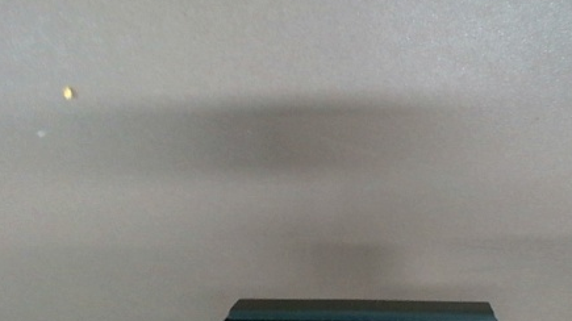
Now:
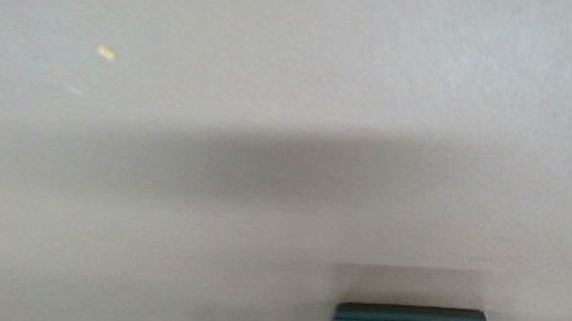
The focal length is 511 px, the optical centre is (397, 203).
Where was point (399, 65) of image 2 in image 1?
[377, 81]
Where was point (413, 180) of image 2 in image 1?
[401, 196]
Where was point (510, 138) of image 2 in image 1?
[496, 147]
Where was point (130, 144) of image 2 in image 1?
[119, 178]
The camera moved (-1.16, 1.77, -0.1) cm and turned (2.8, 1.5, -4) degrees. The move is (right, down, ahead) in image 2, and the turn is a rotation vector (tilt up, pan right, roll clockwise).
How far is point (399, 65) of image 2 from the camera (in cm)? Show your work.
Match in image 1: (377, 81)
Lens distortion: small
Without the rotation = (377, 81) rotated by (-2.8, -1.5, 4) degrees = (371, 105)
Parallax in y = 105 - 65 = 40 px
Pixels from centre = 105 - 203 = -98 px
Depth = (focal length * move down - pixels from centre * move ahead) / parallax = (511 * 1.77 - (-98) * (-0.1)) / 40 = (904.47 - 9.8) / 40 = 894.67 / 40 = 22.4 cm
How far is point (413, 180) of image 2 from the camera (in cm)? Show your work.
Match in image 1: (401, 196)
Lens distortion: small
Without the rotation = (401, 196) rotated by (-2.8, -1.5, 4) degrees = (387, 221)
Parallax in y = 221 - 180 = 41 px
Pixels from centre = 221 - 203 = 18 px
Depth = (focal length * move down - pixels from centre * move ahead) / parallax = (511 * 1.77 - 18 * (-0.1)) / 41 = (904.47 - (-1.8)) / 41 = 906.27 / 41 = 22.1 cm
